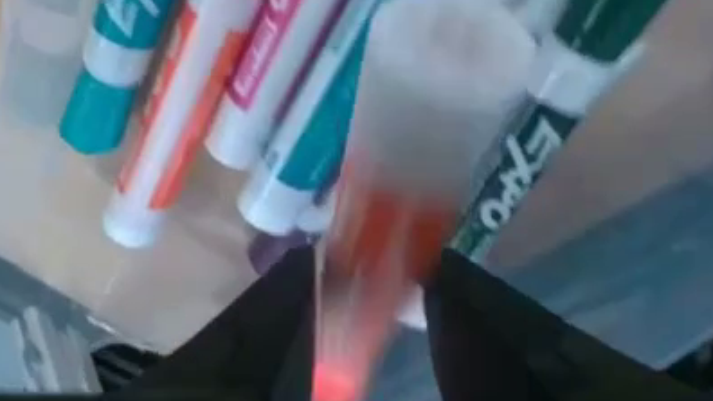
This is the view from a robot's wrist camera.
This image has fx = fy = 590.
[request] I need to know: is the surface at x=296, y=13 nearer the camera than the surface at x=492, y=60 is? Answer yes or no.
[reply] No
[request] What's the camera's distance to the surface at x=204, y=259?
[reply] About 21.7 centimetres
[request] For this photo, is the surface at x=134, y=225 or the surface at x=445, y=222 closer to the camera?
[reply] The surface at x=445, y=222
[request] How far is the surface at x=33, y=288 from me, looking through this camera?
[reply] About 22.2 centimetres
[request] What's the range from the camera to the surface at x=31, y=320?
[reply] About 21.9 centimetres
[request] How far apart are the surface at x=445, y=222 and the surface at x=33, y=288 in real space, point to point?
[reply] About 19.9 centimetres
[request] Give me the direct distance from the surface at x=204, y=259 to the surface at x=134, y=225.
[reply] About 4.8 centimetres
